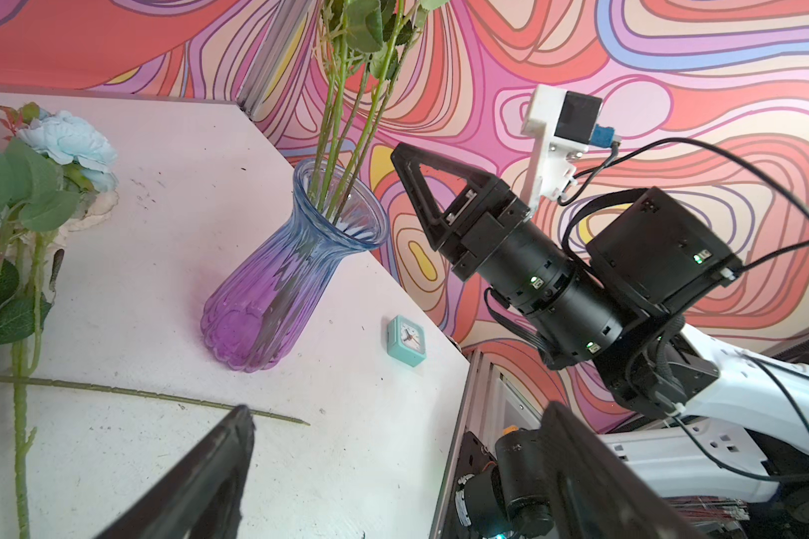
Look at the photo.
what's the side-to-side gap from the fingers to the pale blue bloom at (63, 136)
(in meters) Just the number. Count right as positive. -0.285
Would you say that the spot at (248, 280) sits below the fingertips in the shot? no
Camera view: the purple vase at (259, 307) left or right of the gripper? left
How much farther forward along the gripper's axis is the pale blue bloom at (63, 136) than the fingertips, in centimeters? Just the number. 23.8
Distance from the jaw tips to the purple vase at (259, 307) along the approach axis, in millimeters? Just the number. 202
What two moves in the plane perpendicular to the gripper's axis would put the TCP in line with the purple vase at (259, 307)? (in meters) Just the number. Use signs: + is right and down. [-0.128, 0.118]
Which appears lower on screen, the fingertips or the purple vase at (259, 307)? the fingertips
